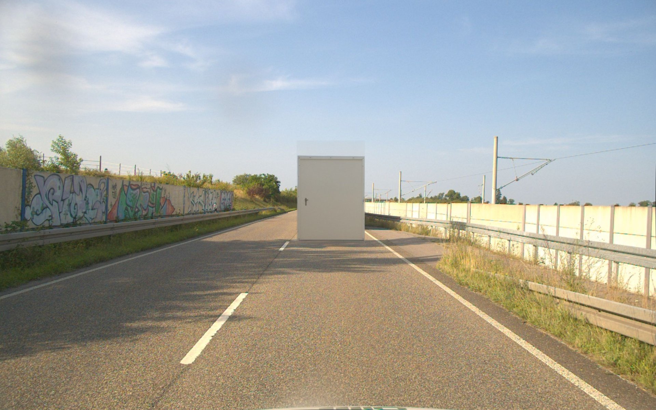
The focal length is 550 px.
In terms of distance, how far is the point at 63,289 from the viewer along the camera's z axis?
30.2ft

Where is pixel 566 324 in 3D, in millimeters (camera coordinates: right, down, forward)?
(2758, 1380, 6513)

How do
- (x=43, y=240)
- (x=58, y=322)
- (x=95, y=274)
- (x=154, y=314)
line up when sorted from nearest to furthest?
(x=58, y=322) → (x=154, y=314) → (x=95, y=274) → (x=43, y=240)

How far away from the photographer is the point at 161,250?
16.0 meters

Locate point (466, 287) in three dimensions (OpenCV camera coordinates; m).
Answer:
(2.38, 1.46, 9.87)

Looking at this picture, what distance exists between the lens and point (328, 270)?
12001 mm

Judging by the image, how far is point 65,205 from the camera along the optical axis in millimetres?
17925

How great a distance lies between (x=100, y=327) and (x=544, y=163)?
36.7 metres

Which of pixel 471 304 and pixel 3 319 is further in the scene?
pixel 471 304

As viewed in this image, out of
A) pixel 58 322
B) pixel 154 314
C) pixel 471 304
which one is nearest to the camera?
pixel 58 322

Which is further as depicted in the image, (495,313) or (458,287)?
(458,287)

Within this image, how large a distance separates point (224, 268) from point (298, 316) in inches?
207

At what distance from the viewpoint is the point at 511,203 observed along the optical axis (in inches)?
1303

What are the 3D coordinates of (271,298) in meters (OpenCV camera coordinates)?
(-0.96, 1.43, 8.62)

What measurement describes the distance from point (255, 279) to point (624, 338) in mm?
6595

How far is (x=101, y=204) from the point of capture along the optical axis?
20861 millimetres

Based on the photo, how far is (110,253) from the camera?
45.1ft

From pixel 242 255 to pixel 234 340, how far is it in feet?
30.4

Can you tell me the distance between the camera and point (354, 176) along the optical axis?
3032cm

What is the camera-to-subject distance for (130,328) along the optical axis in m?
6.50

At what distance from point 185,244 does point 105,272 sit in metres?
6.95

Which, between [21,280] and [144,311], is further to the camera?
[21,280]

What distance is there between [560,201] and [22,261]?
932 inches
